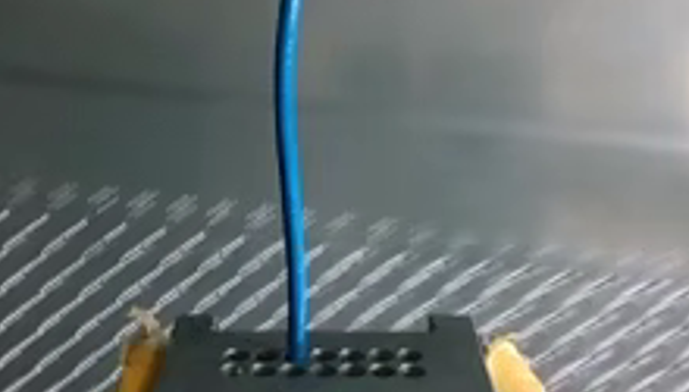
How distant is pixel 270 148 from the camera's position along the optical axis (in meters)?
0.455

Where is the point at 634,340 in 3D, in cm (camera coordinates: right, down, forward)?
(14.2, 7.1, 46.6)

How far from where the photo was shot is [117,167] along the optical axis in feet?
1.508

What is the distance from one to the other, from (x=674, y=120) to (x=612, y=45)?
0.046m

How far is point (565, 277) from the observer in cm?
46.1

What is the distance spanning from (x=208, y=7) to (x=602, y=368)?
26.0 centimetres

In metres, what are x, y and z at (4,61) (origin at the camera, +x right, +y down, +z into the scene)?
(-0.163, -0.065, 0.451)

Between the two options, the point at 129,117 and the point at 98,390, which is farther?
the point at 98,390

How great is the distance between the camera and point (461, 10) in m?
0.437

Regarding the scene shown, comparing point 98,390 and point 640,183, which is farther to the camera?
point 98,390

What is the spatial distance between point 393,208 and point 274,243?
0.200 feet

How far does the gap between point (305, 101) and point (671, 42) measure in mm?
168

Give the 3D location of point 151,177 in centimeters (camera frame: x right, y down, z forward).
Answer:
(-9.4, -0.9, 46.0)

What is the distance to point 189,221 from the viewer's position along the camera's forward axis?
1.520ft

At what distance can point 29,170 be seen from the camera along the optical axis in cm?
46.2

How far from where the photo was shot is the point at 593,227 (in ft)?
1.494

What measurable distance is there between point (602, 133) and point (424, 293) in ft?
0.370

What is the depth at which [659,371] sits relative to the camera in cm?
46.9

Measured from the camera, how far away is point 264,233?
0.462 m

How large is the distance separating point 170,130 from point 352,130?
8.8 cm
